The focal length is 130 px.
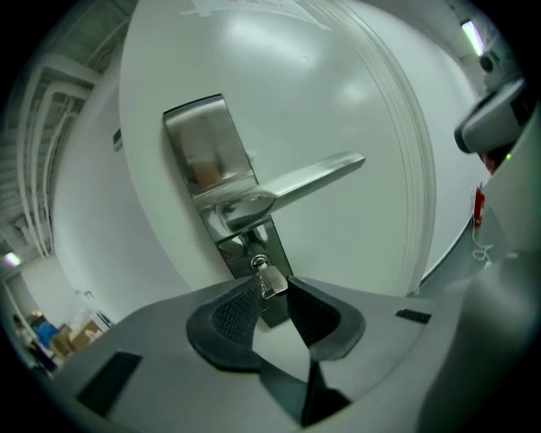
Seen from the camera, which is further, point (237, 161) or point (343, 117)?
point (343, 117)

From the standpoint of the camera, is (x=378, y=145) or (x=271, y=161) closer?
(x=271, y=161)

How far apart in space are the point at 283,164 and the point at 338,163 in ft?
0.229

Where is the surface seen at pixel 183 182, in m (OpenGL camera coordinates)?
(-0.087, 0.032, -0.112)

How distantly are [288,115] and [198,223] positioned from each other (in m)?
0.170

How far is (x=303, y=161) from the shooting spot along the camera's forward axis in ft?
0.508

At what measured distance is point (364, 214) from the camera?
0.693ft

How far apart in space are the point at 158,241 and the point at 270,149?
164 millimetres

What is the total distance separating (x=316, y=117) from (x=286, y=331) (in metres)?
0.365

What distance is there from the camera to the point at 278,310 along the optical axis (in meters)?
0.165

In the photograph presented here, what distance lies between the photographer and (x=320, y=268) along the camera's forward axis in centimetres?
19.1

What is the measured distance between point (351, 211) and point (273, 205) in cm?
17.7

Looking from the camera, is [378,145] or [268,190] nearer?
[268,190]

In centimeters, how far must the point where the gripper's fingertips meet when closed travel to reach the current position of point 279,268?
4.7

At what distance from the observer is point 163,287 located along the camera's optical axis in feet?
0.385

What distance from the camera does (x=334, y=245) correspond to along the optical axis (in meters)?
0.193

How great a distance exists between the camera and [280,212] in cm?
15.4

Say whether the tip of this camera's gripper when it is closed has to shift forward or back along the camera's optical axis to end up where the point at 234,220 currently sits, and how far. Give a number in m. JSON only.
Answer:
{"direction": "back", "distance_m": 0.029}

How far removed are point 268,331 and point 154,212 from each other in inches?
9.66

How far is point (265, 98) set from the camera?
12.7 cm

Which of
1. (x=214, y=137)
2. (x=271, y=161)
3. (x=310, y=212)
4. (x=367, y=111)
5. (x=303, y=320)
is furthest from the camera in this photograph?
(x=367, y=111)

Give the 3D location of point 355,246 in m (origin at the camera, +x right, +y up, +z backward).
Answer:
(0.160, -0.061, -0.214)

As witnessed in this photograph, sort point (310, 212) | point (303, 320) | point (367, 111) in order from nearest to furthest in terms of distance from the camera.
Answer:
point (303, 320)
point (310, 212)
point (367, 111)

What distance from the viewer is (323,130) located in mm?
159

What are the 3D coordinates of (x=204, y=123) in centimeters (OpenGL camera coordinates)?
(-6.7, 9.2, -10.5)

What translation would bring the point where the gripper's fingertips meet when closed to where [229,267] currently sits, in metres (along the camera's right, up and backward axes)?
(-0.054, -0.006, -0.024)

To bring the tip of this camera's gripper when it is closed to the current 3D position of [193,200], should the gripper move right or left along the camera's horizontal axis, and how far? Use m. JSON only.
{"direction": "left", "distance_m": 0.082}
